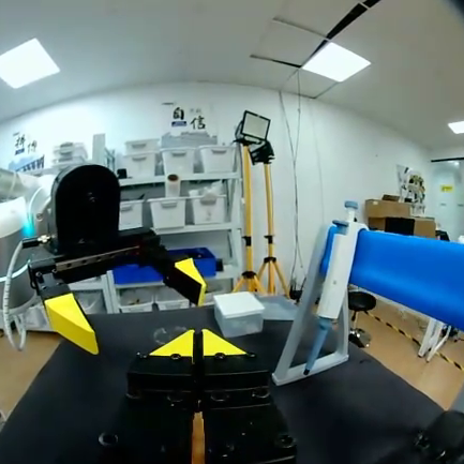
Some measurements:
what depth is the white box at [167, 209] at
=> Depth: 169.0 cm.
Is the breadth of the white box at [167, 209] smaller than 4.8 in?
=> no
